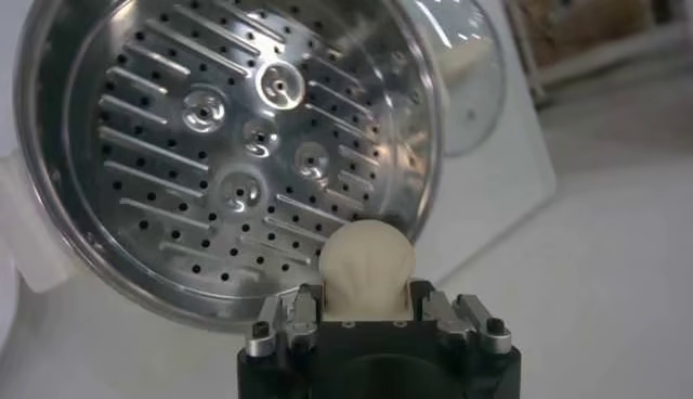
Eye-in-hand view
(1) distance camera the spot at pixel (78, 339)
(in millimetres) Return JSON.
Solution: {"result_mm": 378}
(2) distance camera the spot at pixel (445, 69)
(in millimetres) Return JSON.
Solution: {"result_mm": 521}
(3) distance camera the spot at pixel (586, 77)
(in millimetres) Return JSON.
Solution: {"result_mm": 1331}
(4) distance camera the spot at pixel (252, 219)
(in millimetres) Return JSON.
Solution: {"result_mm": 321}
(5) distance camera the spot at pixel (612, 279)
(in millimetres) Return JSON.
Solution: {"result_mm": 466}
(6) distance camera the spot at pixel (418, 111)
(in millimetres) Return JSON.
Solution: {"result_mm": 333}
